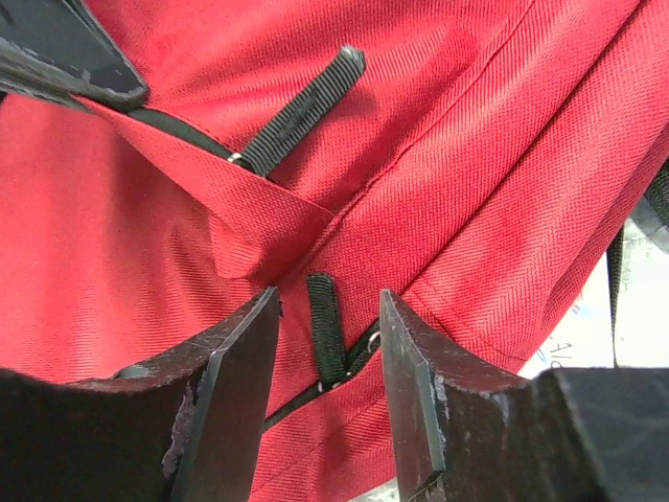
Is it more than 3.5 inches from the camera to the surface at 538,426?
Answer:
No.
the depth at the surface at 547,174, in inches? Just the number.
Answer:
5.4
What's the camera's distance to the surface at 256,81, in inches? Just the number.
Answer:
5.3
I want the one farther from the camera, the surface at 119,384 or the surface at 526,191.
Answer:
surface at 526,191
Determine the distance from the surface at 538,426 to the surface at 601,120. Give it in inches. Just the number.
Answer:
5.3
